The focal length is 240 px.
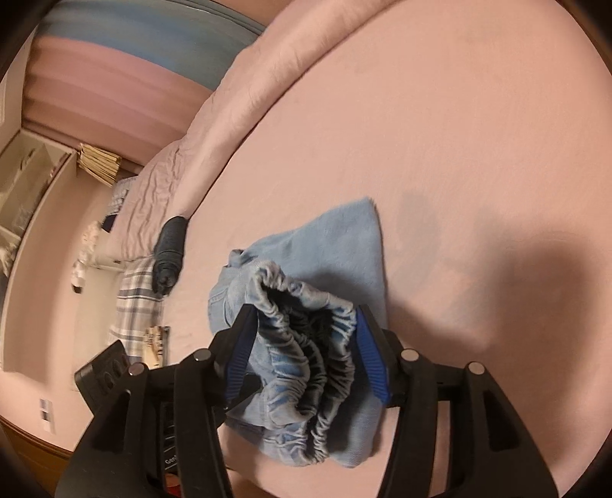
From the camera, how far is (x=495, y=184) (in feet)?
0.36

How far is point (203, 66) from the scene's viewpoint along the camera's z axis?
0.88 meters

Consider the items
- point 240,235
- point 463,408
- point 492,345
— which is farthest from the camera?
point 240,235

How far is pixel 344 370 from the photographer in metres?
0.12

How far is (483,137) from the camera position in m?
0.12

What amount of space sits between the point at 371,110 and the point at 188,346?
530mm

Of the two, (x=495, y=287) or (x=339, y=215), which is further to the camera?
(x=339, y=215)

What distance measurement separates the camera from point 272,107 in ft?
1.50

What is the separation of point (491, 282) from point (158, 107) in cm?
162.0

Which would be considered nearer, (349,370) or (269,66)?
(349,370)

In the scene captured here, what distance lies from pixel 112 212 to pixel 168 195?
603 millimetres

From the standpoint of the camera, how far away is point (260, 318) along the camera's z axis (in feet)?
0.38

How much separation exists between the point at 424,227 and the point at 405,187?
38mm

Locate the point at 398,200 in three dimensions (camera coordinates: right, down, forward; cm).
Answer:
(7.2, -3.7, 16.8)

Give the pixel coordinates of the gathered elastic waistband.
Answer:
(306, 337)

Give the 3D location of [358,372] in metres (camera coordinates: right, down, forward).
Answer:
(0.034, 0.080, 0.134)

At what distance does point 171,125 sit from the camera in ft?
3.77

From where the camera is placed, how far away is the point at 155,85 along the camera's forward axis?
89.7 cm
